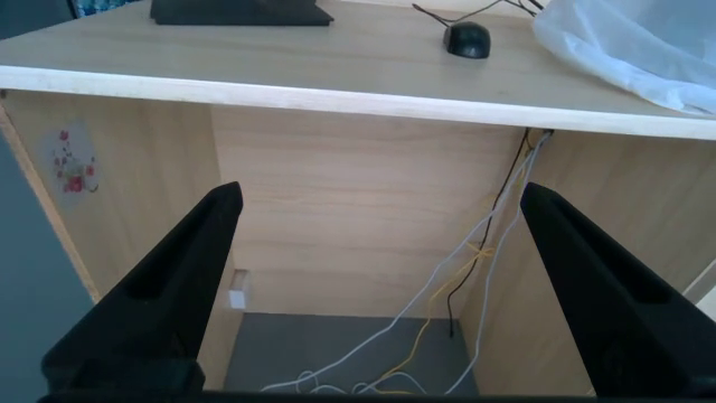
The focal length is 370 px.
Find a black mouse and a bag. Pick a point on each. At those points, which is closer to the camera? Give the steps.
Black mouse: at (465, 39), depth: about 42.5 cm
Bag: at (640, 43), depth: about 33.9 cm
Compare the depths: 33.9 < 42.5
Closer: bag
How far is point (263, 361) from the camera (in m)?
1.10
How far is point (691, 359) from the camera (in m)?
0.07
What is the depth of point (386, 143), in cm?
84.4
